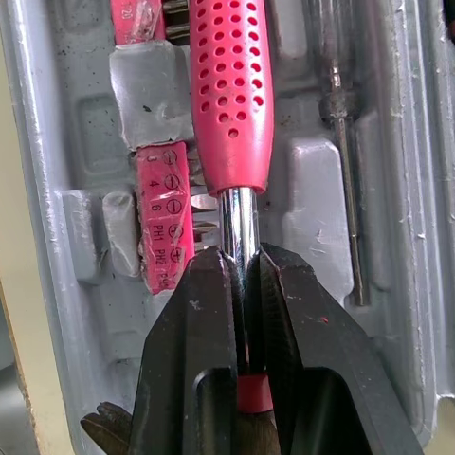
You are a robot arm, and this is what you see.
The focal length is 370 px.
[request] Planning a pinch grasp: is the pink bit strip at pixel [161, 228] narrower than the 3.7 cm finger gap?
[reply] yep
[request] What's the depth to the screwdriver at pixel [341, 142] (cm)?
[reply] 11.7
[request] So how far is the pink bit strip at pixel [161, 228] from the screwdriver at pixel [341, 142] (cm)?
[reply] 6.3
